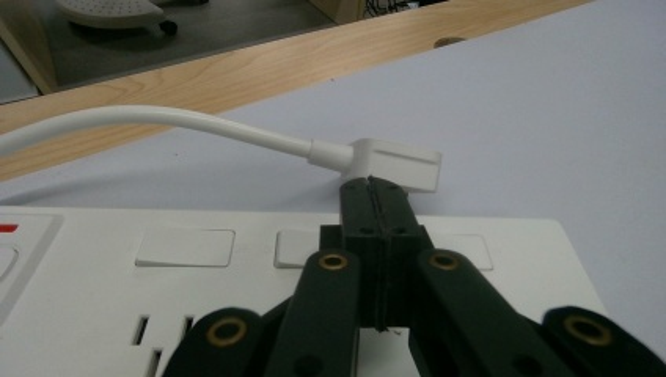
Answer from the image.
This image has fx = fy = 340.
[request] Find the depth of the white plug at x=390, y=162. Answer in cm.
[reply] 13.0 centimetres.
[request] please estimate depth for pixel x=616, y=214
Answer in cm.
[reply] 16.7 centimetres.
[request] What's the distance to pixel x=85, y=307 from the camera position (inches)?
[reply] 3.8 inches.
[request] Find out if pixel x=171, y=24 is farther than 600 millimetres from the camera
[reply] Yep.
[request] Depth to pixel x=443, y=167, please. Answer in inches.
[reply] 7.0 inches.
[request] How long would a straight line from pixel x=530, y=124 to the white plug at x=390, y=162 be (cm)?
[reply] 12.7 centimetres.
